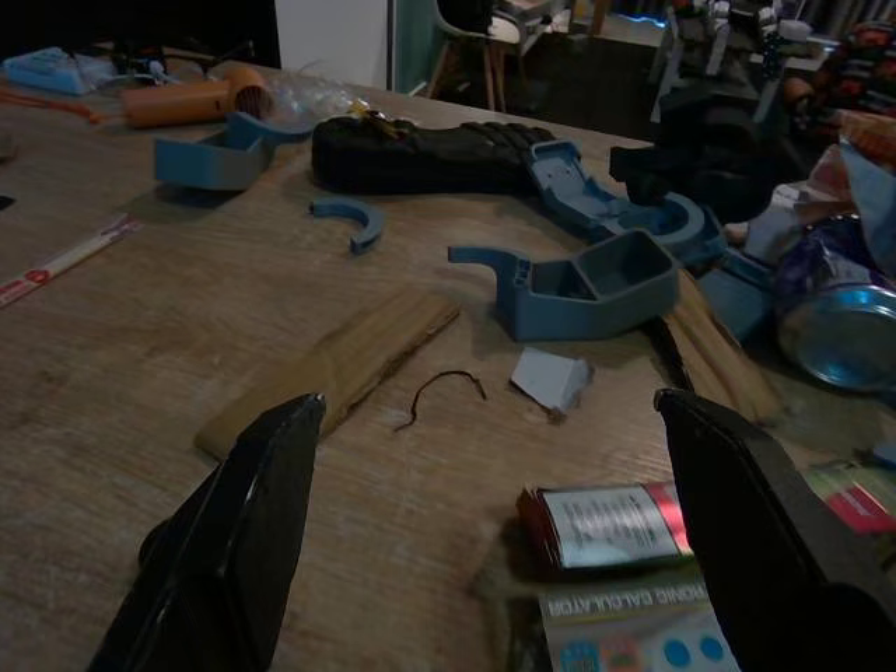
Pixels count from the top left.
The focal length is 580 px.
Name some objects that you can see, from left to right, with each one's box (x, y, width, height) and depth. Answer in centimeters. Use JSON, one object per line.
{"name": "orange cylinder", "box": [122, 66, 151, 61], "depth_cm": 50.6}
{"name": "blue plastic holder", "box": [155, 112, 160, 78], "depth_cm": 40.8}
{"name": "wooden plank", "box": [196, 287, 263, 172], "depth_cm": 28.5}
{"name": "blue plastic holder", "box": [309, 197, 76, 59], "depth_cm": 40.0}
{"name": "black pouch", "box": [312, 118, 242, 77], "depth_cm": 42.6}
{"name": "blue plastic holder", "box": [448, 230, 230, 112], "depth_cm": 35.1}
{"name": "white paper piece", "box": [511, 347, 81, 66], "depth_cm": 29.7}
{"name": "blue plastic holder", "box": [528, 140, 197, 125], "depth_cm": 37.3}
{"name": "white paper piece", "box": [543, 486, 136, 82], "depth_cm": 20.0}
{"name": "wooden plank", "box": [666, 270, 117, 153], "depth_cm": 30.1}
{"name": "blue plastic holder", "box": [699, 249, 75, 93], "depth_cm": 35.0}

